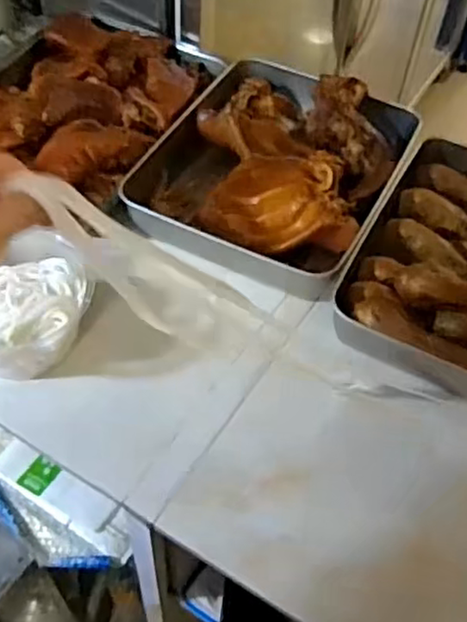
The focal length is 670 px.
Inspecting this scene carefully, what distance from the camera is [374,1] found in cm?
127.4

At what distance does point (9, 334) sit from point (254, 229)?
282 mm

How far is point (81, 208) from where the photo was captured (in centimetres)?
38.4

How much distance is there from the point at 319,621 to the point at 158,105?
21.89 inches

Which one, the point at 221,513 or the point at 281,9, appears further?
the point at 281,9

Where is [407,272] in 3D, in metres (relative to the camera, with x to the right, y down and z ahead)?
(0.164, -0.035, 0.630)

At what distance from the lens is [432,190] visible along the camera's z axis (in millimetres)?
726

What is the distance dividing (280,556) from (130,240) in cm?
27.4

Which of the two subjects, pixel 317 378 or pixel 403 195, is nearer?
pixel 317 378

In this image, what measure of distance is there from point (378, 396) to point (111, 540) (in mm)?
342

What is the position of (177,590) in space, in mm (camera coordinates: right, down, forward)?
(-60, 300, 710)

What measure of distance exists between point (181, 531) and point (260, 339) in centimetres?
17.9

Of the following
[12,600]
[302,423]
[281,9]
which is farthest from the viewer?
[281,9]

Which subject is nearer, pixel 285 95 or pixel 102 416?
pixel 102 416

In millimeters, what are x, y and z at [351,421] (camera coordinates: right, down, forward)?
(102, 96, 574)

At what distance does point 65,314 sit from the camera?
0.57m

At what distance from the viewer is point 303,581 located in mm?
504

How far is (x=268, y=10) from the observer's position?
1.34 meters

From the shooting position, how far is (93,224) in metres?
0.39

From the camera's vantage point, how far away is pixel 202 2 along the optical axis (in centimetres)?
82.6

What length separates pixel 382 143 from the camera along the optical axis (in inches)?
29.91

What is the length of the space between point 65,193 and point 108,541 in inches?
18.56

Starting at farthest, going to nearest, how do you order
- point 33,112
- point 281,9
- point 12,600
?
point 281,9, point 12,600, point 33,112
